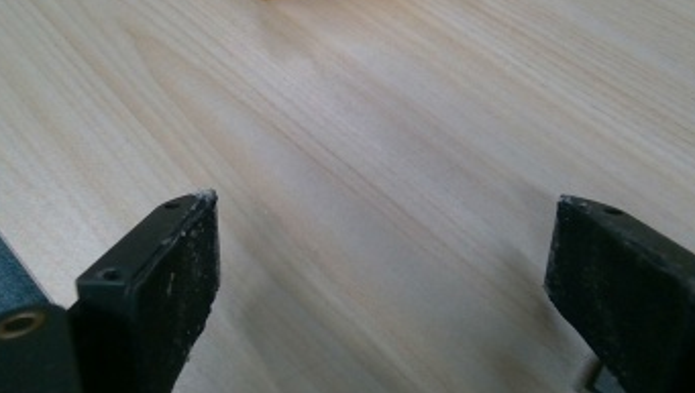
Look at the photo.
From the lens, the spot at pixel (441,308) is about 4.4 inches away.
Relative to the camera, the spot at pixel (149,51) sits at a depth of 5.6 inches.
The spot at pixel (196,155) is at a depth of 5.1 inches.
